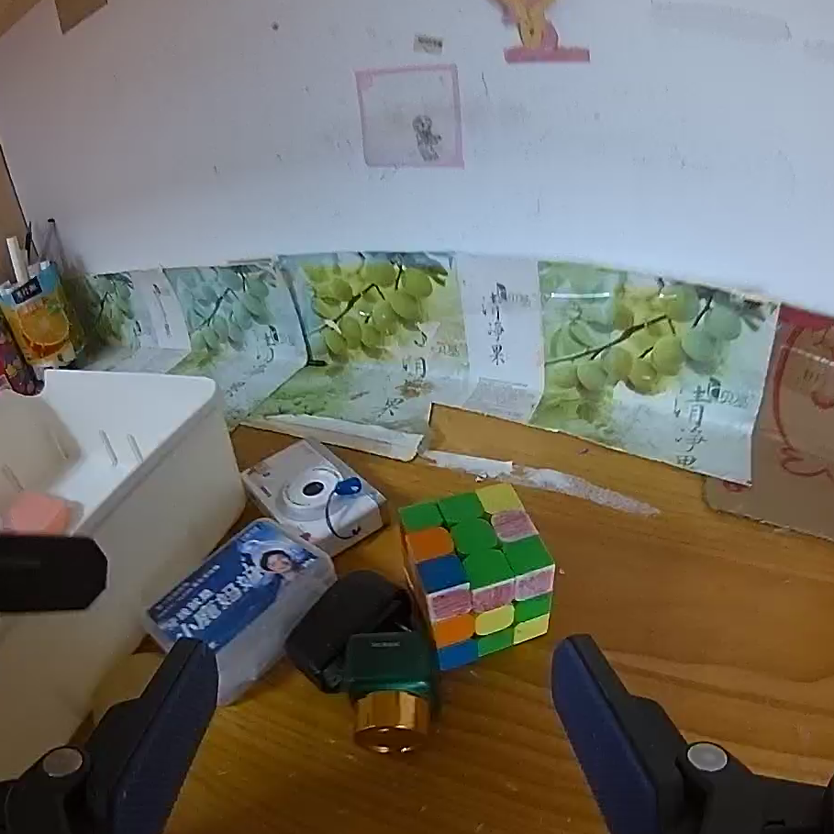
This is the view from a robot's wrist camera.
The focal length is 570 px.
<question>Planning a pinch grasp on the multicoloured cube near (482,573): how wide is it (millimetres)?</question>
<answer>56 millimetres.</answer>
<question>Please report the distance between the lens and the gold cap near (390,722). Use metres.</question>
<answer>0.202 metres.</answer>
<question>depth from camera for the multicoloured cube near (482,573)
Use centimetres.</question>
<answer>22.0 centimetres.</answer>
